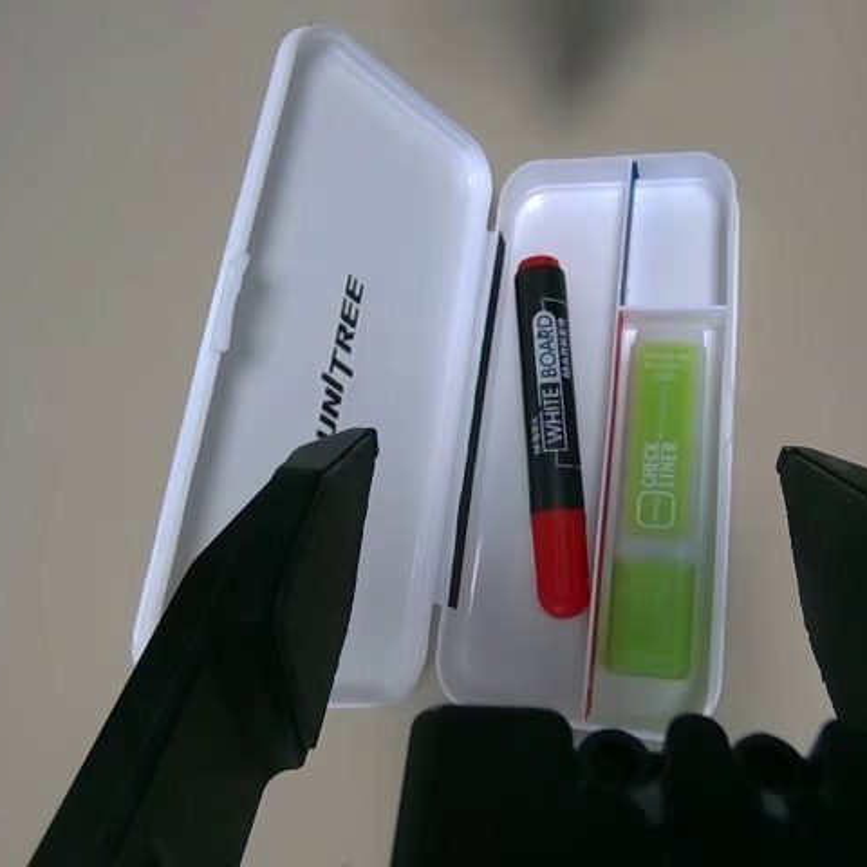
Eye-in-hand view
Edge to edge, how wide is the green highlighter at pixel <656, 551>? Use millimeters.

22

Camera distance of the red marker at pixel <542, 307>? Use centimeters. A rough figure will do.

25

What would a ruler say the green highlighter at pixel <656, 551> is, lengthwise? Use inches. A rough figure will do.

4

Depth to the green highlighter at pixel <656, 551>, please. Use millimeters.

218

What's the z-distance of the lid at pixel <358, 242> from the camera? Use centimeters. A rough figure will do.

23

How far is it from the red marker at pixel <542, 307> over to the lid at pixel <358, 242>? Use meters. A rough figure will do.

0.06

